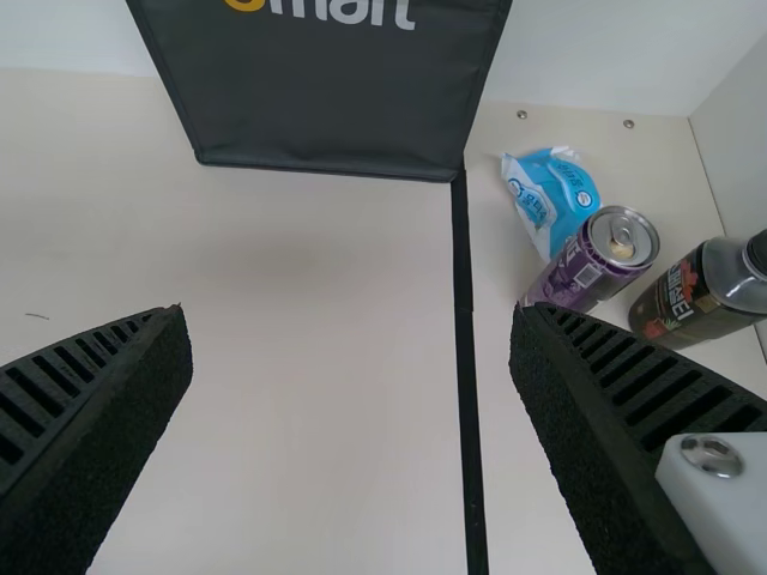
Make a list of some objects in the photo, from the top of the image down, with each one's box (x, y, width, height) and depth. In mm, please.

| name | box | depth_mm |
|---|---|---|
| black fabric bin | [127, 0, 384, 181] | 425 |
| blue white plastic packet | [502, 146, 98, 116] | 473 |
| purple soda can | [521, 206, 139, 107] | 339 |
| dark plastic bottle | [629, 230, 138, 120] | 364 |

